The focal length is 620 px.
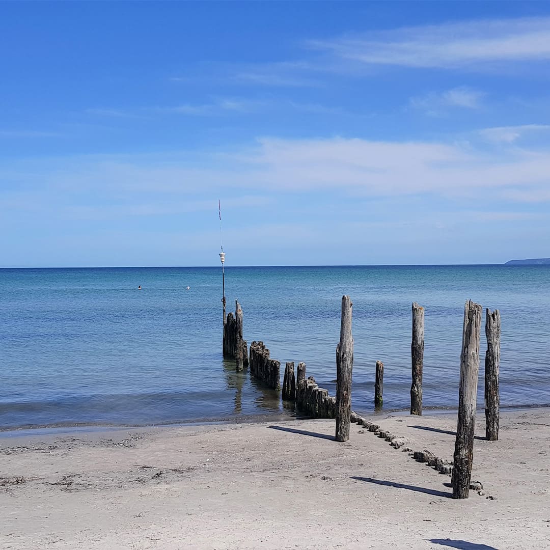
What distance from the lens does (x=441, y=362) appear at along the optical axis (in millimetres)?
24734

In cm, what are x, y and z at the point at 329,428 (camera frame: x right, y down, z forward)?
(127, 356, 1430)

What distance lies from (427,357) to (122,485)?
1818 centimetres

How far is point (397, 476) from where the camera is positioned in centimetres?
1075

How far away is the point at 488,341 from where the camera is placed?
43.8 ft

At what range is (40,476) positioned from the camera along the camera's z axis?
437 inches

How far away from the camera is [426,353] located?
2706 centimetres

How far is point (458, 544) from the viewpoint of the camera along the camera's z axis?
25.3 feet

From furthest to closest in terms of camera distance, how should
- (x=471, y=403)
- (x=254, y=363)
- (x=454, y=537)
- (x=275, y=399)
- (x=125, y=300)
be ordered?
1. (x=125, y=300)
2. (x=254, y=363)
3. (x=275, y=399)
4. (x=471, y=403)
5. (x=454, y=537)

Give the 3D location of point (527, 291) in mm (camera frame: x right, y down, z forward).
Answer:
(29929, 1959, 72938)

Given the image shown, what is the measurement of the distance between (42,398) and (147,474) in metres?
9.26

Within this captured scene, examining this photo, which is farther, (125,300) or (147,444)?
(125,300)

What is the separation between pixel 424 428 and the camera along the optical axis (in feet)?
47.6

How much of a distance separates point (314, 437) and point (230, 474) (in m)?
3.12

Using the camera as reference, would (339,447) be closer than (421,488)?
No

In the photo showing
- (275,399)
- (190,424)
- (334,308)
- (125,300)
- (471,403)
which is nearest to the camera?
(471,403)

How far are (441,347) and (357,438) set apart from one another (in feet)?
53.5

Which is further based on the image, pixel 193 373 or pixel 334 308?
pixel 334 308

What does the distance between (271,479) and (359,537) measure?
287 centimetres

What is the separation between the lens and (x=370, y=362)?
2469 cm

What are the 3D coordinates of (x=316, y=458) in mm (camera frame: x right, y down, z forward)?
(808, 3565, 12000)

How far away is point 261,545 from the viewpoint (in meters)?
7.76

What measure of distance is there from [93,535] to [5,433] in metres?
8.11
